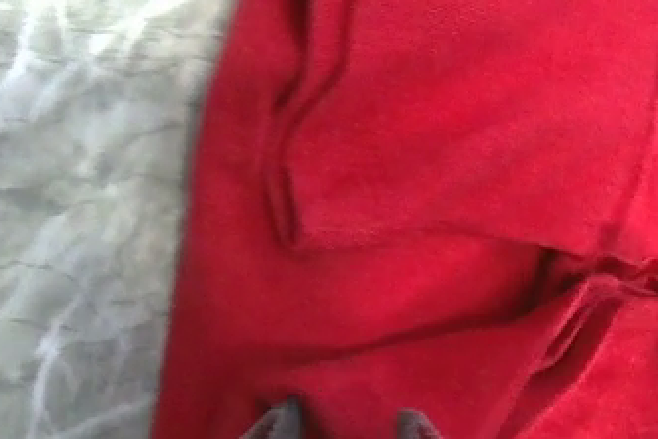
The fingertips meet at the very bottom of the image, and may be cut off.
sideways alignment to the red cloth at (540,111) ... right by 0.048 m
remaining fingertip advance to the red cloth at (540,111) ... 0.096 m
